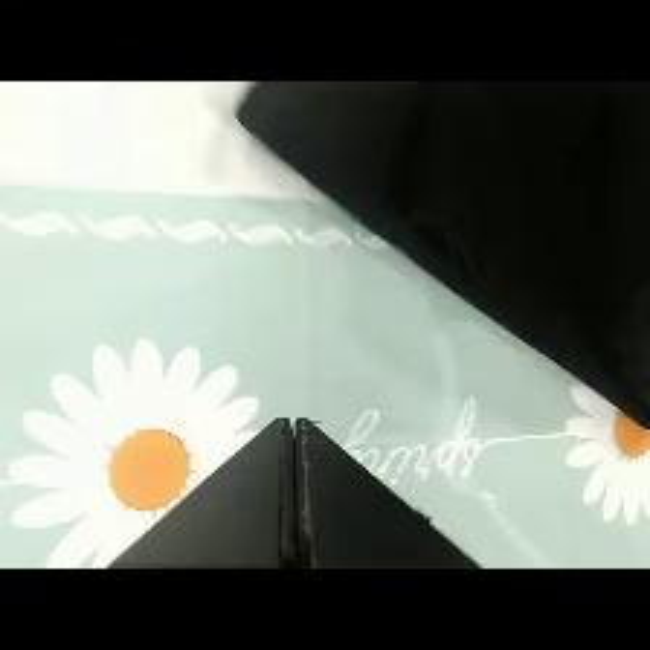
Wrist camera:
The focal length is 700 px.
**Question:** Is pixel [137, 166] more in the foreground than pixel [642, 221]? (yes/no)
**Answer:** yes

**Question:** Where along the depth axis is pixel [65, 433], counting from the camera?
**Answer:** 30.3 centimetres

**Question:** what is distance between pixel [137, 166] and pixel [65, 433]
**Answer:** 12.5 centimetres

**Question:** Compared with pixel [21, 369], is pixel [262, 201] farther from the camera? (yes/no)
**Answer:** yes

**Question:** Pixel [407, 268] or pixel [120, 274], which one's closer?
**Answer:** pixel [120, 274]

